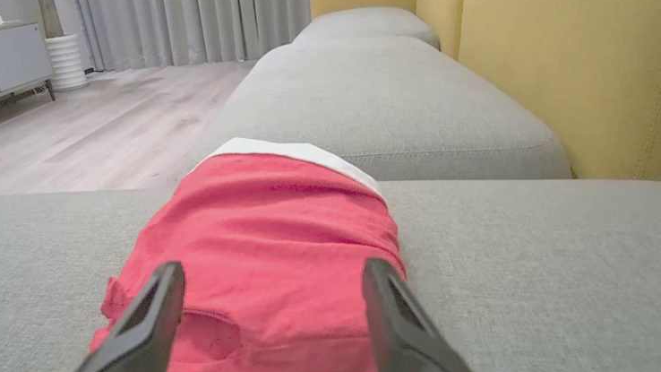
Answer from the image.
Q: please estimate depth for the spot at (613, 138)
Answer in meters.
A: 0.612 m
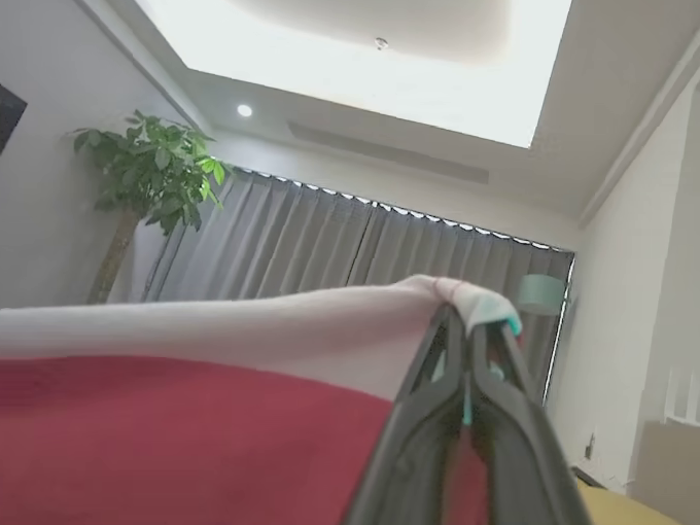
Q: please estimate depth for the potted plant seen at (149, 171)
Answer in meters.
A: 3.201 m
